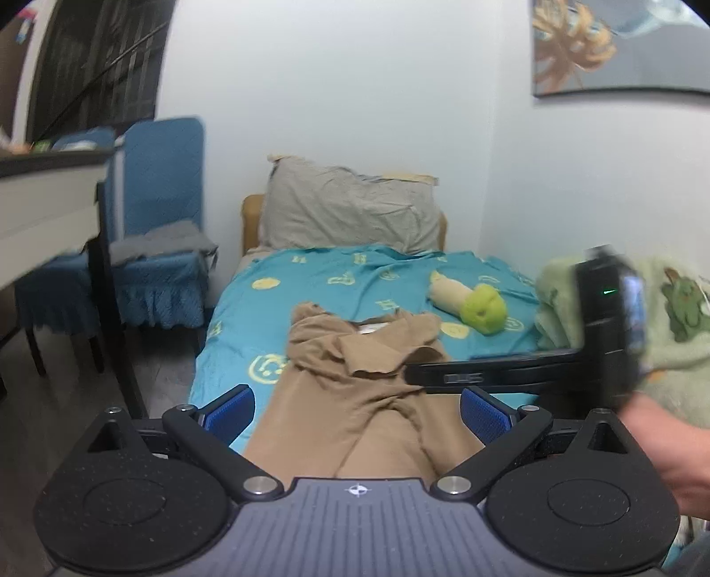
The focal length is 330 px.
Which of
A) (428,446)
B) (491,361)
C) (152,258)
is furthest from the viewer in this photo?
(152,258)

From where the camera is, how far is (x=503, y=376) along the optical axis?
0.626 ft

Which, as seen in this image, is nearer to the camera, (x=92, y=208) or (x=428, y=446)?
(x=428, y=446)

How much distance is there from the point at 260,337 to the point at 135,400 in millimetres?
556

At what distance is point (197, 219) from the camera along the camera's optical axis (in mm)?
1220

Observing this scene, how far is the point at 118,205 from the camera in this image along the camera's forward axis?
1.08 m

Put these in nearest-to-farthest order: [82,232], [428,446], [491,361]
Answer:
[491,361] < [428,446] < [82,232]

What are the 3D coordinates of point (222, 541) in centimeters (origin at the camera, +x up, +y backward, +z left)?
(-3.9, -4.2, 2.3)

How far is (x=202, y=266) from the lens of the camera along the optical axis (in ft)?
3.29

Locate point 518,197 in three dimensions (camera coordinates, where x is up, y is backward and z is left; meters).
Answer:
(0.490, -1.258, -0.695)

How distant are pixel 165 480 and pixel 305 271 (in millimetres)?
862

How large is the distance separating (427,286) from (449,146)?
84.0cm

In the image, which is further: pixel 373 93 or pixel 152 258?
pixel 373 93

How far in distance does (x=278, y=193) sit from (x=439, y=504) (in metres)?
1.18

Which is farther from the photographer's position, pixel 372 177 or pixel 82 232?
pixel 372 177

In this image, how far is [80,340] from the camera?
1099 millimetres

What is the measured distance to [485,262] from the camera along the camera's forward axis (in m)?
1.23

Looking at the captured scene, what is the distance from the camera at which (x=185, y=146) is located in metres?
1.09

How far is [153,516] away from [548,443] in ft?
0.34

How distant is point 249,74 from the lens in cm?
104.2

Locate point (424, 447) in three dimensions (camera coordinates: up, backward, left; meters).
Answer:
(-0.154, -0.346, -0.074)

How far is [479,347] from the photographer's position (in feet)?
2.05

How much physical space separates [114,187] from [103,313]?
770mm
